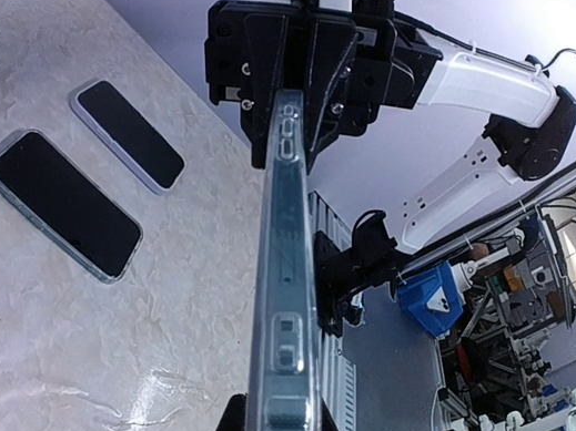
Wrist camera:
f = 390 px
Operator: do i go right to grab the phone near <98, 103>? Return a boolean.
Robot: false
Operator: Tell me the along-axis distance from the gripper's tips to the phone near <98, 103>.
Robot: Approximately 34.6cm.
